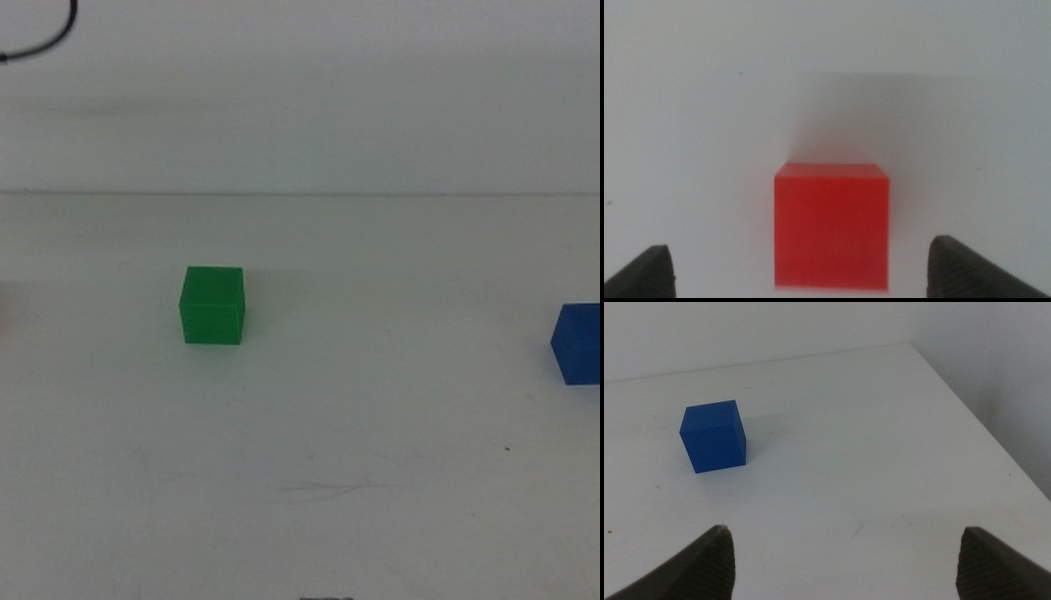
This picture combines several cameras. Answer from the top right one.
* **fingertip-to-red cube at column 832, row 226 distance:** 0.053 m.
